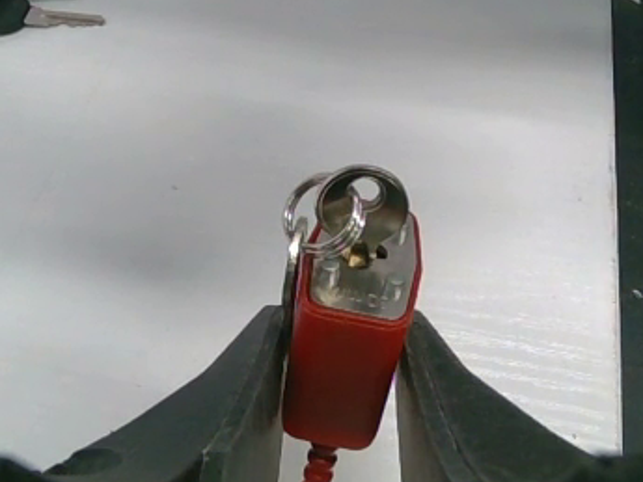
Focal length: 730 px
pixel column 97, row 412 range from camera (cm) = 20.3
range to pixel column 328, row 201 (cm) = 11.7
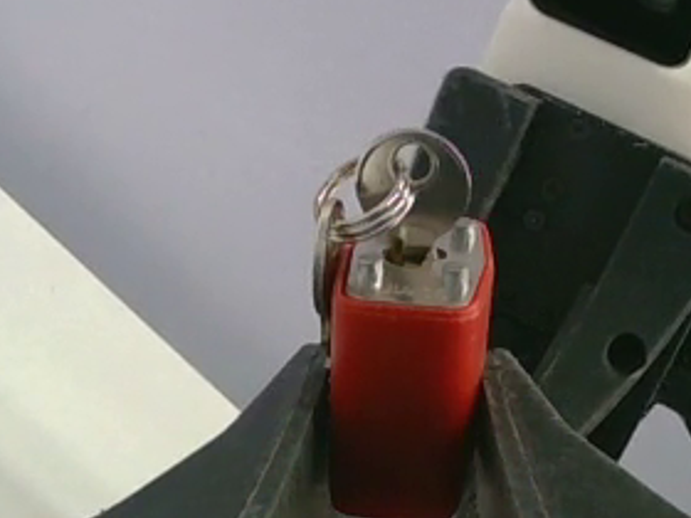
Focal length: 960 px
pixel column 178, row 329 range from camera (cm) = 71.6
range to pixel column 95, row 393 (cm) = 55.8
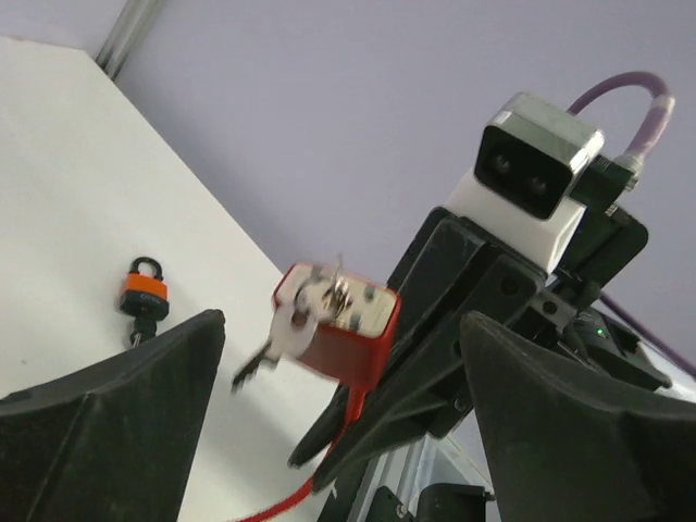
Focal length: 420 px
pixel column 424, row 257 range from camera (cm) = 18.7
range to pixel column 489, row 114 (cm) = 55.0
